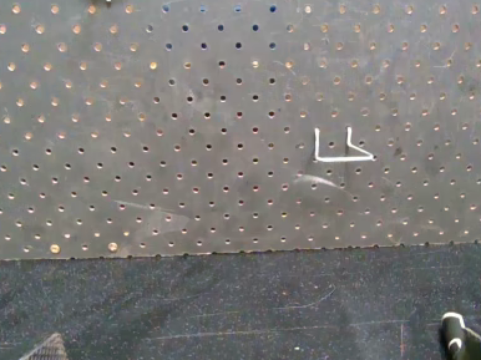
Prompt: Compute the distance between the fingertips and the pegboard located at column 87, row 125.
Response: ~27.7cm

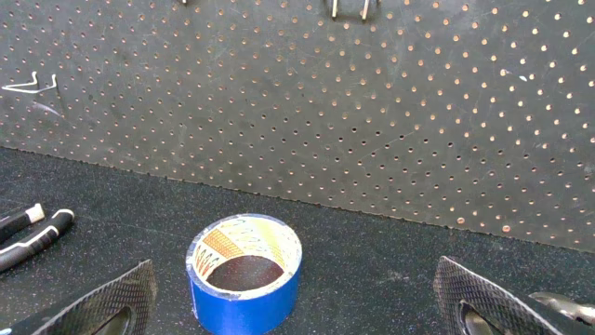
Prompt: Compute the distance between the fingertips and the tape roll located at column 238, row 312.
Response: ~13.6cm

